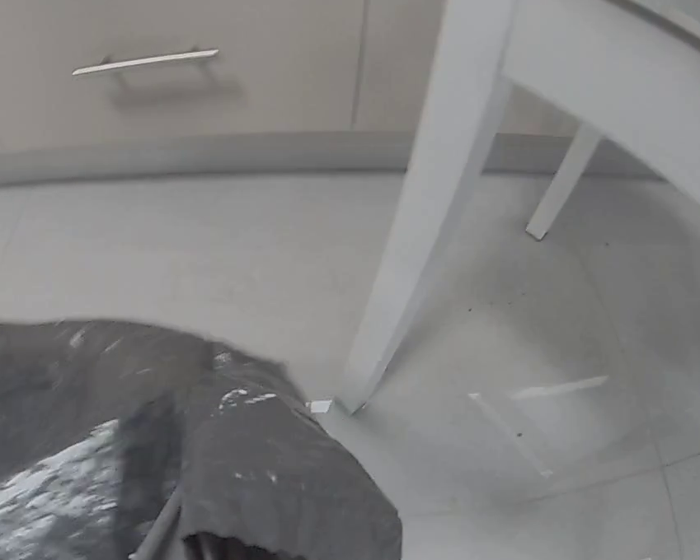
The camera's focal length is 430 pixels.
Range to the surface at (556, 538)? ~38.7 cm
The surface at (21, 66) is less than 70 cm from camera, true? Write 1 for yes and 0 for no. 1
Can you tell how far the surface at (142, 217) is from the camera? ~52.6 cm
I'm trying to tell which is farther from the camera, the surface at (344, 58) or the surface at (467, 14). the surface at (344, 58)
